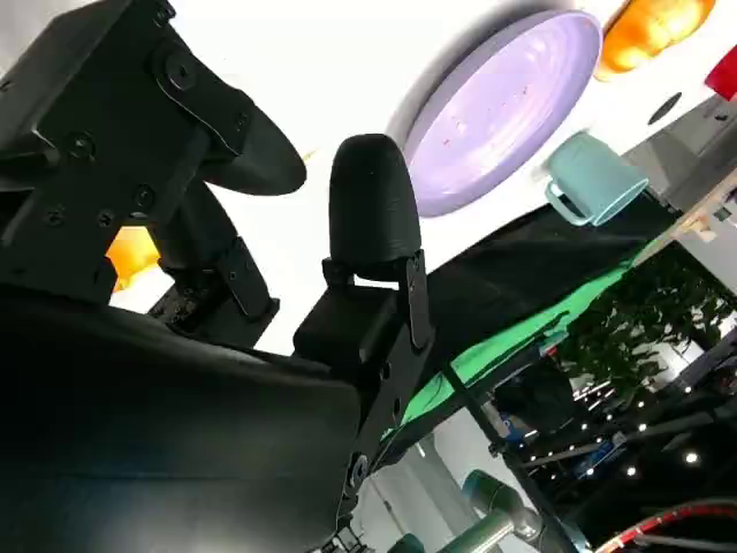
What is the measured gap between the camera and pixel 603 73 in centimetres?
40.2

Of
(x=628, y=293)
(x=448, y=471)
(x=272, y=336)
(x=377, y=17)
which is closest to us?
(x=377, y=17)

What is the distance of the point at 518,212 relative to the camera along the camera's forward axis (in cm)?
65.0

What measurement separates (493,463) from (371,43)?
1.85 meters

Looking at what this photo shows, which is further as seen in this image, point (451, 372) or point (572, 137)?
point (451, 372)

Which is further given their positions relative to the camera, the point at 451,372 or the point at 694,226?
the point at 694,226

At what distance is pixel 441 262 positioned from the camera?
0.62m

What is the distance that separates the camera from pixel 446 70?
0.981 ft

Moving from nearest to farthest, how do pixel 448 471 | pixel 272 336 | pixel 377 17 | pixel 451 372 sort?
pixel 377 17 → pixel 272 336 → pixel 451 372 → pixel 448 471

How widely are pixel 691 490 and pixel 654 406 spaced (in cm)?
90.1

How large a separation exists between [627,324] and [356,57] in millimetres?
4391

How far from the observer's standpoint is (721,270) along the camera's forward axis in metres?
2.36

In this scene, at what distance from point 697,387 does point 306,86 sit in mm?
5852

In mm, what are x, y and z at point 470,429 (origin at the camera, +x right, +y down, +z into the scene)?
(418, 612, 1856)

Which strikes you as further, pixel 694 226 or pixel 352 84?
pixel 694 226

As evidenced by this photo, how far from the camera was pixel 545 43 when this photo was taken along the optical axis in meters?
0.33

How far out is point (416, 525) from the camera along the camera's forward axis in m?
1.81

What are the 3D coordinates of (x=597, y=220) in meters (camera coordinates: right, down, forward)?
(0.270, -0.072, 0.532)

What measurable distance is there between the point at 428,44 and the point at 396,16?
0.04 m

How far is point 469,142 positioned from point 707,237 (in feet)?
7.66

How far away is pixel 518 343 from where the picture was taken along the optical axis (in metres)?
1.16

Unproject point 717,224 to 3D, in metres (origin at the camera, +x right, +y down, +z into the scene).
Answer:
(1.676, -0.273, 2.143)

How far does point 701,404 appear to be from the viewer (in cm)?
471.6
